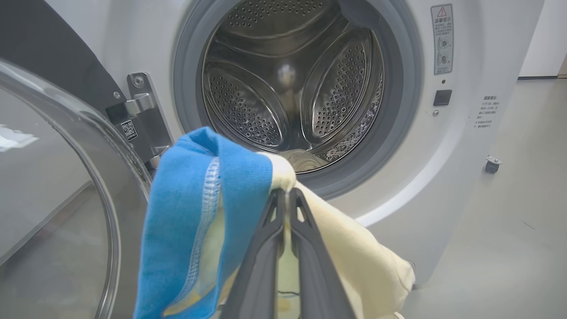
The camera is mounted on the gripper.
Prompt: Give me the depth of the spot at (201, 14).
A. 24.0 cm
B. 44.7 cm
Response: A

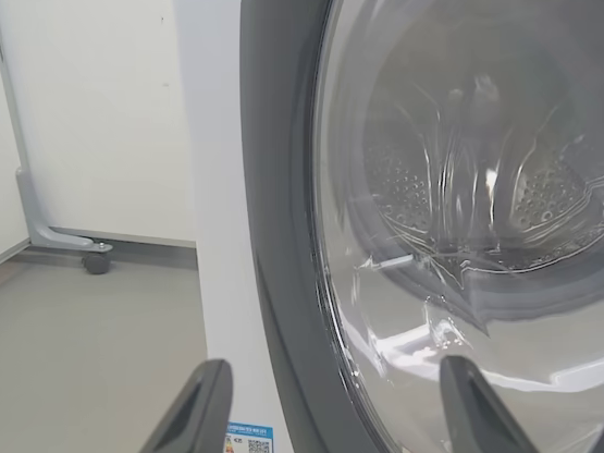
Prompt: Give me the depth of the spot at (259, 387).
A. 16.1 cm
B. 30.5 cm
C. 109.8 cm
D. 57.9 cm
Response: D

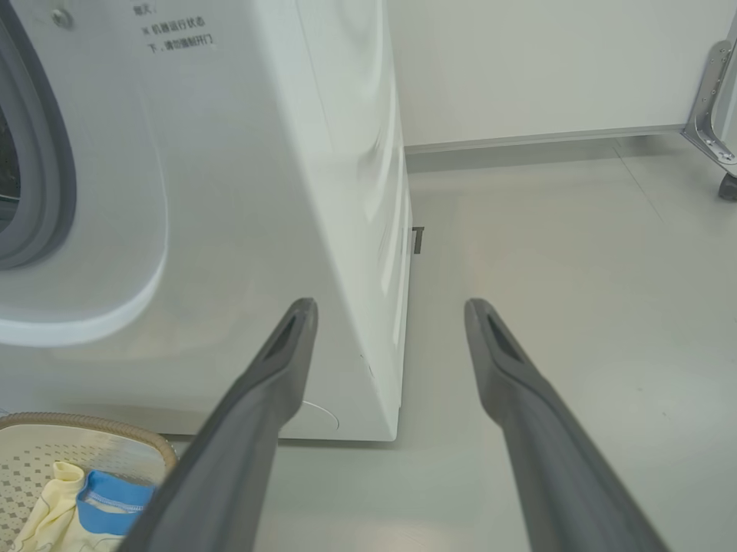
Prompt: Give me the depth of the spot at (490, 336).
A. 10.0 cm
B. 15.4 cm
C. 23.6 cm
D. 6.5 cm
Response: A

